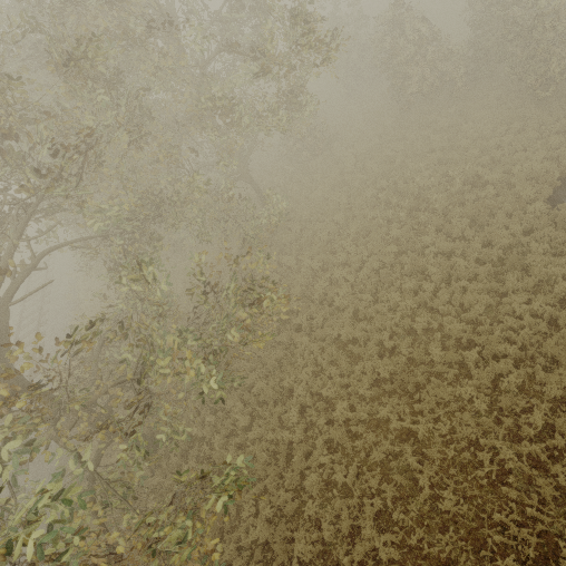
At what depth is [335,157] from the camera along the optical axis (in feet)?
69.0

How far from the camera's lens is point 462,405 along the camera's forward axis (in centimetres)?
1038

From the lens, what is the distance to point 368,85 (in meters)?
25.1

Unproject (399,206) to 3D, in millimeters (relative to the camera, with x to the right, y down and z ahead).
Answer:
(5463, -3596, 16415)

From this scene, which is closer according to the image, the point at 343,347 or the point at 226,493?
the point at 226,493

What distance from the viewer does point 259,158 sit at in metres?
24.6

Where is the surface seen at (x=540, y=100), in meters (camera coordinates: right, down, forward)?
(12.68, -8.96, 16.90)

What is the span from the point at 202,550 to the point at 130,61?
13.8 meters

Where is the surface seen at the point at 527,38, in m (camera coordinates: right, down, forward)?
(11.04, -11.04, 15.38)

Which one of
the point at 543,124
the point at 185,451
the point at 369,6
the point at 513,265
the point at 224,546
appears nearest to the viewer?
the point at 224,546

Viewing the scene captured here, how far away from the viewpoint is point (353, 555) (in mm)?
9108

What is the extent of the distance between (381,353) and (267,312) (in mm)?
4381

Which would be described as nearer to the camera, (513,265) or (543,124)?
(513,265)

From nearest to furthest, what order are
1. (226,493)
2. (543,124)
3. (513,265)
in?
(226,493)
(513,265)
(543,124)

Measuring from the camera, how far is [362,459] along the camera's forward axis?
10559mm

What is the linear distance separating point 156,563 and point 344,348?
27.6ft

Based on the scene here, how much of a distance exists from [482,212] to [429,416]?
8.41 metres

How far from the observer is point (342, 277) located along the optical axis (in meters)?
15.3

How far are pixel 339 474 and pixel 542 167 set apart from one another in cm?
1404

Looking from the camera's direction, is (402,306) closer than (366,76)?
Yes

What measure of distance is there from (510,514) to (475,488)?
83 cm

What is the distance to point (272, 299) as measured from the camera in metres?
10.7

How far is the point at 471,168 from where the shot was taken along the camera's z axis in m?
15.3
